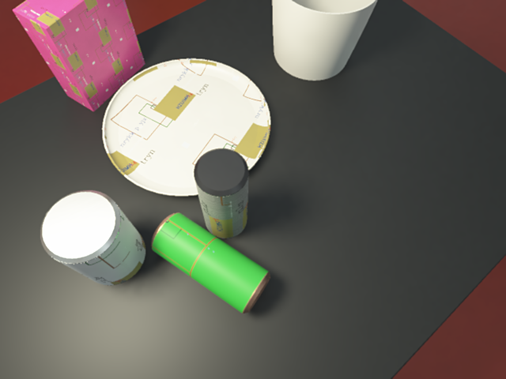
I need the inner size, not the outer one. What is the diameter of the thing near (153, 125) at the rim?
about 9.0 in

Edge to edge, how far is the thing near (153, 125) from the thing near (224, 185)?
about 0.4 in

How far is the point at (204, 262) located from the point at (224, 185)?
about 3.9 in

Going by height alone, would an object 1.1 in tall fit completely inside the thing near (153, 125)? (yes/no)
no

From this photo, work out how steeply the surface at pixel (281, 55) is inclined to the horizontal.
about 83 degrees

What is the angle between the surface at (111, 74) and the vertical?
about 0 degrees

